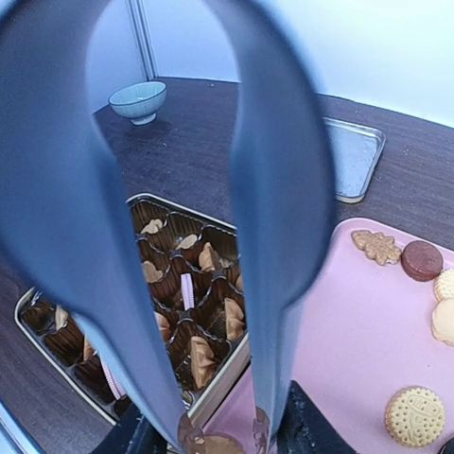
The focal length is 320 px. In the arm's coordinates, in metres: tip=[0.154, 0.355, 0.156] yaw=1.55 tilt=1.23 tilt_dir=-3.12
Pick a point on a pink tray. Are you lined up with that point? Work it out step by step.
Pink tray: pixel (368, 345)
Going straight down, the gripper lands at: (252, 447)
Offset right in the image ≈ 0.102 m
Offset up in the image ≈ 0.070 m
Image right, in the arm's axes = (cos(yaw), sin(yaw)) = (cos(1.55), sin(1.55)) = (0.021, 1.000)
Image up, in the arm's axes = (-sin(yaw), cos(yaw)) = (-1.000, 0.021)
Move = offset right × image right + offset up × image up = 0.102 × (0.021, 1.000) + 0.070 × (-1.000, 0.021) = (-0.068, 0.103) m
Goal = tip + move = (0.154, 0.355) + (-0.068, 0.103) = (0.086, 0.458) m
Length of the move = √((-0.068)² + 0.103²) = 0.123 m
Lined up (within 0.02 m)? 0.123 ≥ 0.02, so no
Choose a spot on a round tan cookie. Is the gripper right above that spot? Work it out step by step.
Round tan cookie: pixel (414, 411)
Going straight down, the gripper lands at: (252, 447)
Offset right in the image ≈ 0.123 m
Offset up in the image ≈ 0.004 m
Image right, in the arm's axes = (cos(yaw), sin(yaw)) = (cos(1.55), sin(1.55)) = (0.021, 1.000)
Image up, in the arm's axes = (-sin(yaw), cos(yaw)) = (-1.000, 0.021)
Move = offset right × image right + offset up × image up = 0.123 × (0.021, 1.000) + 0.004 × (-1.000, 0.021) = (-0.001, 0.123) m
Goal = tip + move = (0.154, 0.355) + (-0.001, 0.123) = (0.153, 0.478) m
Length of the move = √((-0.001)² + 0.123²) = 0.123 m
Lined up (within 0.02 m)? 0.123 ≥ 0.02, so no
